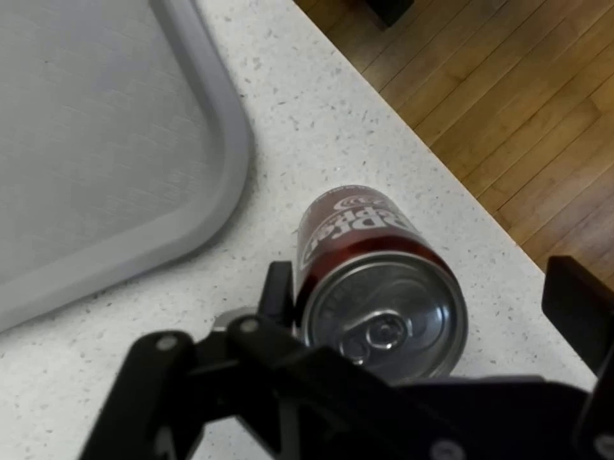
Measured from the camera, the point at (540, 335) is 254 mm away.
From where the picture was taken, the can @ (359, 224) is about 165 mm away.
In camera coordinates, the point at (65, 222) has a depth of 244 mm.
